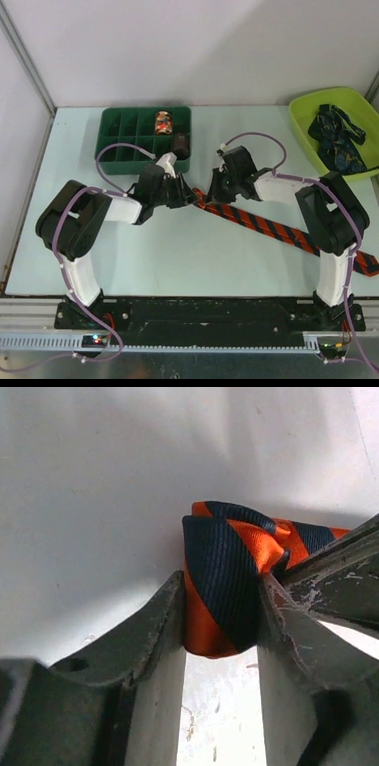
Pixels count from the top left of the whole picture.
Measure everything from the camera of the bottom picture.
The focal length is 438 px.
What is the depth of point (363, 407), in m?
0.233
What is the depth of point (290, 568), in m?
0.161
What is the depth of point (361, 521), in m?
0.234
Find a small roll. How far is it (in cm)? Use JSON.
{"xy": [232, 578], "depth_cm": 12.2}
